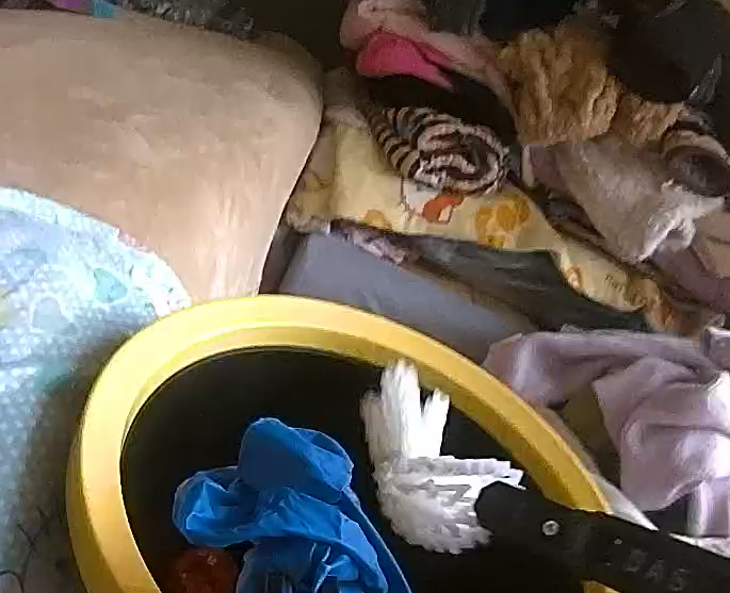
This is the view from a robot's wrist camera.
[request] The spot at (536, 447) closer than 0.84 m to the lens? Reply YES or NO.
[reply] YES
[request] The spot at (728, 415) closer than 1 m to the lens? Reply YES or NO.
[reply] YES
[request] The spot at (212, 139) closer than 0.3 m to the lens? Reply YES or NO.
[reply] NO
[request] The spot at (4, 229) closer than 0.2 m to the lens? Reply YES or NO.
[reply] NO
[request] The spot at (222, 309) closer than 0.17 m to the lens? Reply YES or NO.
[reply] NO
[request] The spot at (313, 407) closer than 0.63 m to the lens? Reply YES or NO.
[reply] YES
